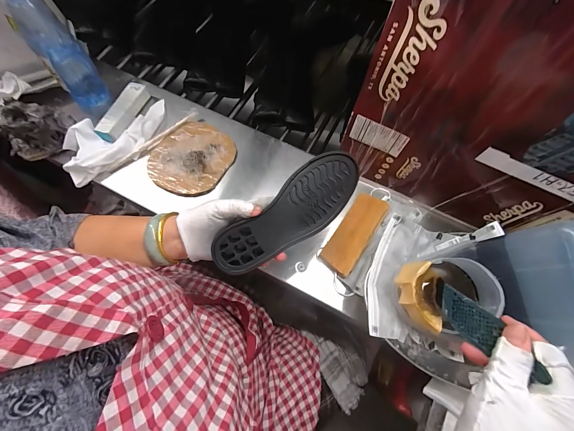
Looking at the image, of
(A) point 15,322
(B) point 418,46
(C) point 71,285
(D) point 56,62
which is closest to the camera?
(A) point 15,322

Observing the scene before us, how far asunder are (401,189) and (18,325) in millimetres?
510

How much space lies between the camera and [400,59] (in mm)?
281

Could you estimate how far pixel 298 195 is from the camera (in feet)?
1.052

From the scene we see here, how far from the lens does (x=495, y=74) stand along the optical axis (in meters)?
0.251

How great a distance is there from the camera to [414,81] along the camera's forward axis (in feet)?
0.957

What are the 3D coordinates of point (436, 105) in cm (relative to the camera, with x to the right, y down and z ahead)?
(17.4, -12.7, 29.8)

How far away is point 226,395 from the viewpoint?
10.10 inches

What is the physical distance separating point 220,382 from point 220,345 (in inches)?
2.19

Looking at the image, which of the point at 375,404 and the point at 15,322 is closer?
the point at 15,322

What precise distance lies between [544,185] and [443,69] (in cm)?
19.3

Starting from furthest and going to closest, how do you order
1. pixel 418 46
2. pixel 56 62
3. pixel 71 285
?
1. pixel 56 62
2. pixel 418 46
3. pixel 71 285

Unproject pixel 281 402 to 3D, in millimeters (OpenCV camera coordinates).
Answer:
(-10, 306, 422)

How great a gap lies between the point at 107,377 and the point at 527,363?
0.331 meters

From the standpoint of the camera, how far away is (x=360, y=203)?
44.8 centimetres

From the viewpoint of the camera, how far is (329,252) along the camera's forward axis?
410 mm

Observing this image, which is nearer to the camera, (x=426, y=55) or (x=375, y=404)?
(x=426, y=55)

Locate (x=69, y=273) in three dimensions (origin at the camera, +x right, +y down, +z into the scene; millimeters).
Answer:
(-180, 48, 213)

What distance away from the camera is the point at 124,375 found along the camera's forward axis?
0.192 metres

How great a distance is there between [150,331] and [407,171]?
399 millimetres

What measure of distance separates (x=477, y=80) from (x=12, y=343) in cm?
43.8

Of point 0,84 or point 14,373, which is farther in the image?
point 0,84

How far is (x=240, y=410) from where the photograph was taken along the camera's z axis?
0.268 meters
